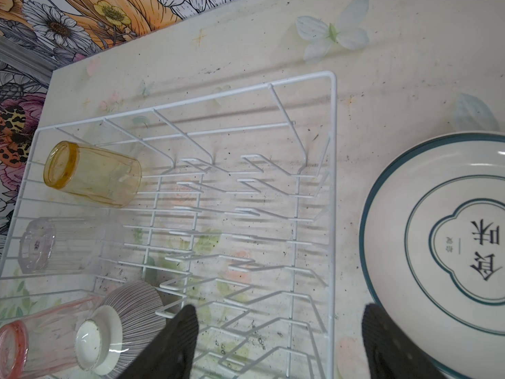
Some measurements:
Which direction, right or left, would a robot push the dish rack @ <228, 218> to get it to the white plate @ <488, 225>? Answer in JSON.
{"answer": "right"}
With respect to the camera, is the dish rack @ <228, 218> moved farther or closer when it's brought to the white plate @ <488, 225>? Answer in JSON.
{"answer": "closer"}
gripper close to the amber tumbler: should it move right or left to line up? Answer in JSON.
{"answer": "left"}
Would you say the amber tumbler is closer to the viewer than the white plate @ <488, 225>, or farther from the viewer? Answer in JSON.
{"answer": "farther"}
